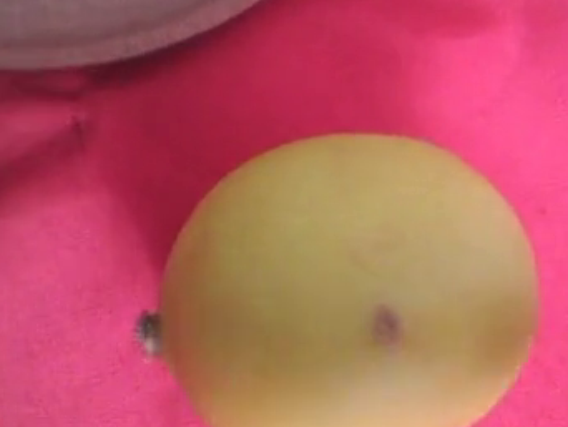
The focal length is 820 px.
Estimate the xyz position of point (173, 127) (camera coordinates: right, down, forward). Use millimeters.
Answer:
(-22, -17, 164)

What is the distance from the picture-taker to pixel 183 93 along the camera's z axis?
6.51 inches

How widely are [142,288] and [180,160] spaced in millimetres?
26

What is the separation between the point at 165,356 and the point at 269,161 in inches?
1.39

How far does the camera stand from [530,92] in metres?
0.18

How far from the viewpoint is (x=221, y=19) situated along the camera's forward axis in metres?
0.16

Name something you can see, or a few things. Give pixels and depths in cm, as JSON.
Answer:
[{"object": "yellow lemon", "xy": [352, 301], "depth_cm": 11.6}, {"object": "red cloth", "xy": [502, 0], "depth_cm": 17.8}]

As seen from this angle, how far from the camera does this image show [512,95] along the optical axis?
17.5 cm

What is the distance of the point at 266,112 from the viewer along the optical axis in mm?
168

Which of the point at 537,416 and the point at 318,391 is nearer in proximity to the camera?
the point at 318,391

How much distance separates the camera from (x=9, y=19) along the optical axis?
0.16m

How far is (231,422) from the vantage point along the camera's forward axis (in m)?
0.13

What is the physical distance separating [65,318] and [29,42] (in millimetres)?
52

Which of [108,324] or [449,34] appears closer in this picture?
[108,324]

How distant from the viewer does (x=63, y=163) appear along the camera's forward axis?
160 millimetres

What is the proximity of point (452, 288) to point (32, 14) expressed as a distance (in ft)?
0.32

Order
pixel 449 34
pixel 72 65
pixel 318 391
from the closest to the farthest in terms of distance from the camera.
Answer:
1. pixel 318 391
2. pixel 72 65
3. pixel 449 34

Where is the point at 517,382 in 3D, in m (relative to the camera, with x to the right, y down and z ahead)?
(0.046, 0.033, 0.165)
